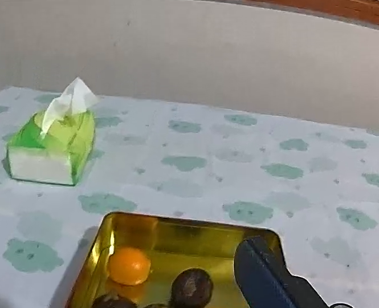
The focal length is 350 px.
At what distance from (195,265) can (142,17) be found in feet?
2.29

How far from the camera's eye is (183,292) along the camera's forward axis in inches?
11.64

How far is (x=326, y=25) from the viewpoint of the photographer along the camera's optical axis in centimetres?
84.0

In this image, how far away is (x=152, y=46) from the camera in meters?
0.89

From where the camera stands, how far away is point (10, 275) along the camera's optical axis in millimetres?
296

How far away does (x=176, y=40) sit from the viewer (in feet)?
2.89

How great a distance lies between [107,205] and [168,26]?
1.953 feet

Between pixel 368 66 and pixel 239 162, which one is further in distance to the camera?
pixel 368 66

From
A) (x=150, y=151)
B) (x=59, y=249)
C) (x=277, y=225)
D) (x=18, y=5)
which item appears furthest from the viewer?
(x=18, y=5)

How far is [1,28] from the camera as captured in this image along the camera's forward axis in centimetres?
87.1

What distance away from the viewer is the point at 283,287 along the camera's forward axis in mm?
94

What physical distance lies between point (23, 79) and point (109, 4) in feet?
1.15

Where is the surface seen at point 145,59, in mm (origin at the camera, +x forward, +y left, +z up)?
(904, 111, 251)

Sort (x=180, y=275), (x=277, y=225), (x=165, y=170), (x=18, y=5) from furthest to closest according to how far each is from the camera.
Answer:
(x=18, y=5) > (x=165, y=170) > (x=277, y=225) > (x=180, y=275)

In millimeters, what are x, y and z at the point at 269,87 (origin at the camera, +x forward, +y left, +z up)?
(917, -220, 171)

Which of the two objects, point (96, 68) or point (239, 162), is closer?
point (239, 162)

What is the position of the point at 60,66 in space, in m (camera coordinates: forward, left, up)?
(0.919, 0.355, 0.250)

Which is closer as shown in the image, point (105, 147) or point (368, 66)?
point (105, 147)

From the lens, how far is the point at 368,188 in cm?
52.7

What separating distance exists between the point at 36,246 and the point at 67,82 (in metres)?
0.70

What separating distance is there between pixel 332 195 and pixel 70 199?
1.240ft

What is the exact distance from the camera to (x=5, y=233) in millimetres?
343

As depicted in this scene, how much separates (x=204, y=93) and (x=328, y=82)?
350mm
